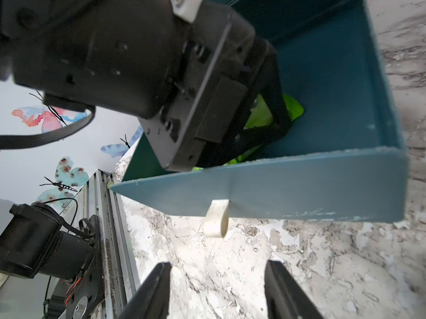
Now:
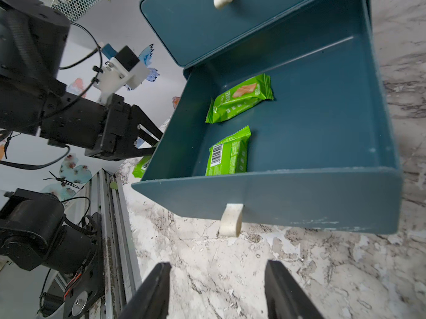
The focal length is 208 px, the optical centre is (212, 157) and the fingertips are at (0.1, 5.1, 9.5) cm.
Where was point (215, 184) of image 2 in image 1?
[197, 180]
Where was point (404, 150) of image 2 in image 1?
[408, 123]
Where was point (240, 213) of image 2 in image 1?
[225, 210]
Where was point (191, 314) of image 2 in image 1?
[190, 315]
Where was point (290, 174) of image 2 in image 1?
[274, 164]
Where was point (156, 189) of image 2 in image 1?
[134, 190]
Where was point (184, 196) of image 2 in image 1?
[166, 195]
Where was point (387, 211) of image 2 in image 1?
[390, 196]
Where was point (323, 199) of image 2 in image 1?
[314, 189]
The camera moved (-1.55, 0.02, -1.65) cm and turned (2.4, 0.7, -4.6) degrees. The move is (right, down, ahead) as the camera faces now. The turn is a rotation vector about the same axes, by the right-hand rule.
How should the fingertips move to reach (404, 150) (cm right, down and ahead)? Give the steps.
In image 1: (408, 123)
Lens distortion: small
Without the rotation = (408, 123) rotated by (-2.4, -0.7, 4.6) degrees = (404, 148)
Shift in y = 148 - 150 = -2 px, too small to triangulate
Depth by eye ~ 20.8 cm
Right of the camera = (x - centre x) * depth / focal length = (404 - 212) * 20.8 / 208 = 19.2 cm
Down from the camera = (y - centre y) * depth / focal length = (150 - 157) * 20.8 / 208 = -0.7 cm
Offset = (right, down, depth) - fingertips = (19.2, -0.7, 20.8) - (0.1, 5.1, 9.5) = (19.1, -5.8, 11.3) cm
Would closing now pinch that exact spot? no
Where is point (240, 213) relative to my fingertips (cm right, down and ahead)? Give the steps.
In image 1: (225, 210)
Lens distortion: small
Without the rotation = (225, 210) rotated by (-2.4, -0.7, 4.6) degrees = (218, 220)
Shift in x = 218 - 240 = -22 px
Pixels from centre = 218 - 212 = 6 px
Depth = (focal length * move right - pixels from centre * move ahead) / shift = (208 * (-1.55) - 6 * (-1.65)) / (-22) = (-322.4 - (-9.9)) / (-22) = -312.5 / (-22) = 14.2 cm
Right of the camera ~ 1.9 cm
Down from the camera ~ 3.5 cm
Offset = (right, down, depth) - fingertips = (1.9, 3.5, 14.2) - (0.1, 5.1, 9.5) = (1.8, -1.6, 4.7) cm
Would closing now pinch that exact spot? no
